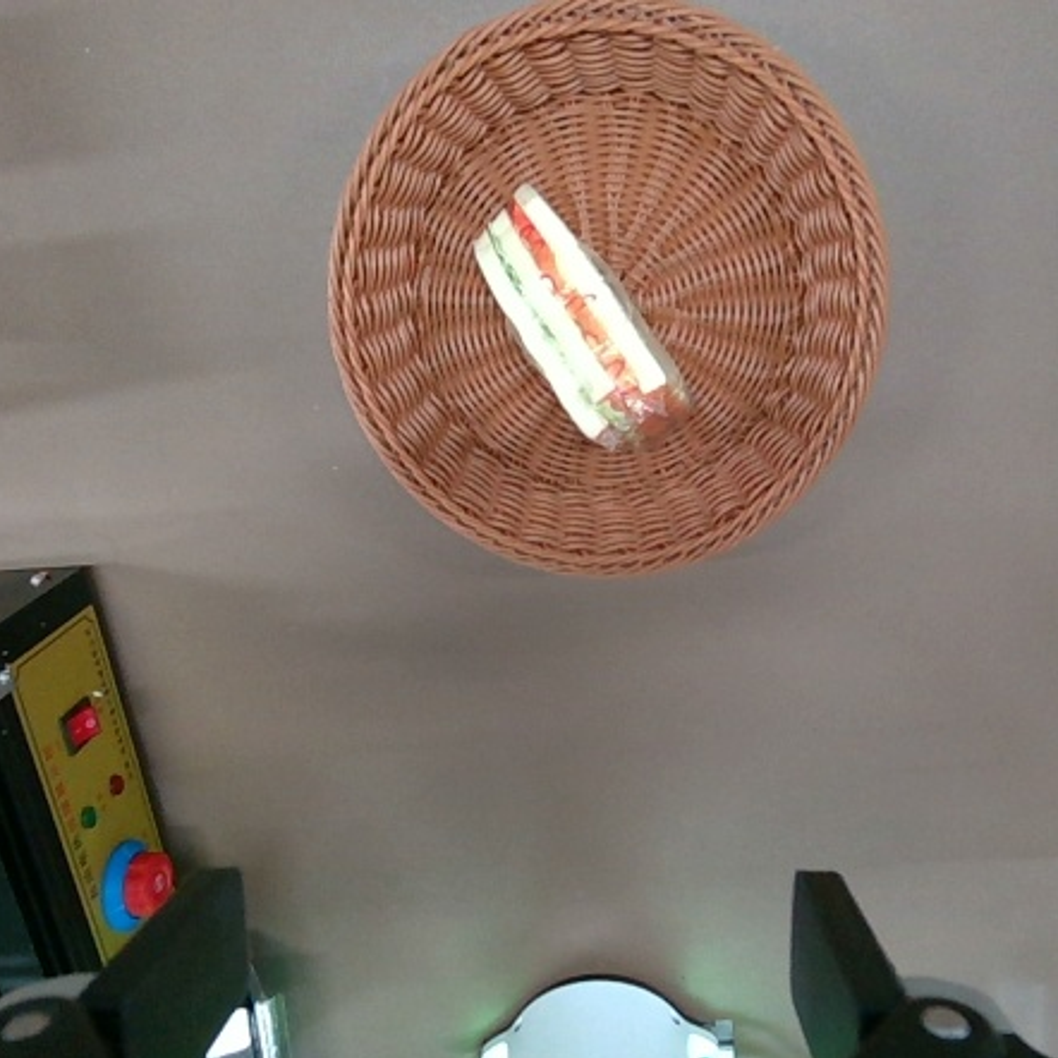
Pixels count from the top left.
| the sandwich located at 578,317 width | 5.4 cm. |
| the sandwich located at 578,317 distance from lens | 44.8 cm. |
